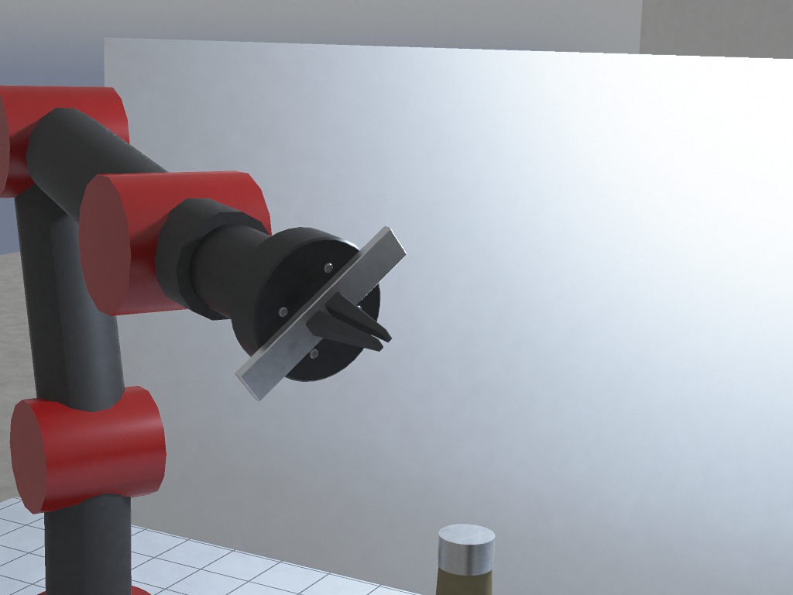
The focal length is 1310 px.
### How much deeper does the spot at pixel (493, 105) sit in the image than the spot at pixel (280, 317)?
Around 56.9 cm, I think.

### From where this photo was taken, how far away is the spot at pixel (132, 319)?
Looks like 149.6 cm.

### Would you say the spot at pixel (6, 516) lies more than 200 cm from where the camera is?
no

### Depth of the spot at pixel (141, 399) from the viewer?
I'd say 101.9 cm.

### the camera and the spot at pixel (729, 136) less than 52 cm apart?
no

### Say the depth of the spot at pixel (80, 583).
Somewhere near 100.6 cm.

